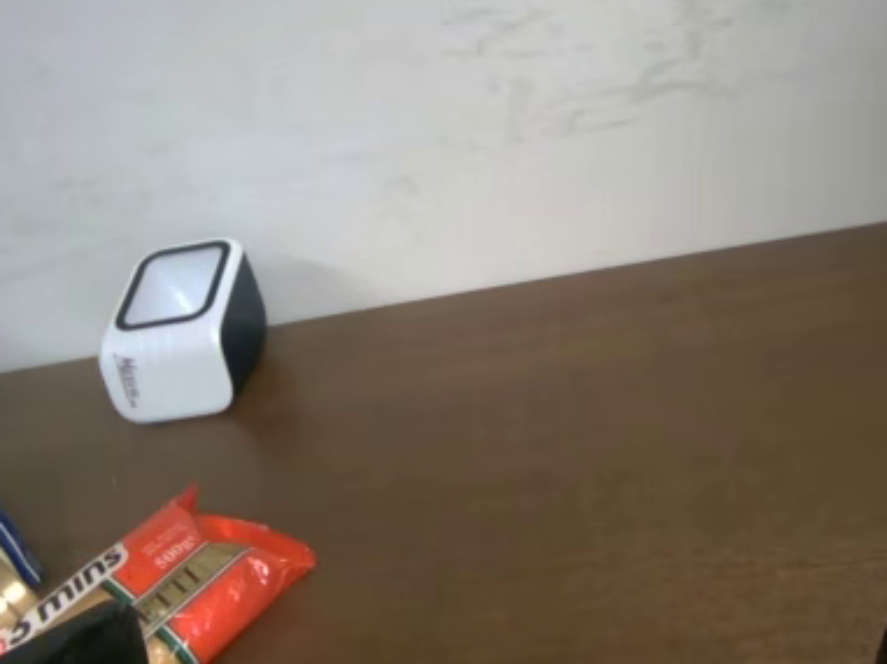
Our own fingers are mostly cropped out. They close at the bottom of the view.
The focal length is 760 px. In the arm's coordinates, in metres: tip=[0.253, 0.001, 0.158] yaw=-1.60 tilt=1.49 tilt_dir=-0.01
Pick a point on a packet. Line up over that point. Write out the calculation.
Packet: at (196, 569)
Spot straight below the gripper: below the picture
Gap right in the picture ≈ -0.165 m
Gap up in the picture ≈ 0.177 m
Picture right, in the arm's axes = (cos(yaw), sin(yaw)) = (cos(-1.60), sin(-1.60)) = (-0.029, -1.000)
Picture up, in the arm's axes = (-sin(yaw), cos(yaw)) = (1.000, -0.029)
Move = gap right × picture right + gap up × picture up = -0.165 × (-0.029, -1.000) + 0.177 × (1.000, -0.029) = (0.182, 0.160) m
New position = tip + move = (0.253, 0.001) + (0.182, 0.160) = (0.435, 0.161) m
Length of the move = √(0.182² + 0.160²) = 0.242 m
Already lined up (within 0.02 m)? 0.242 ≥ 0.02, so no
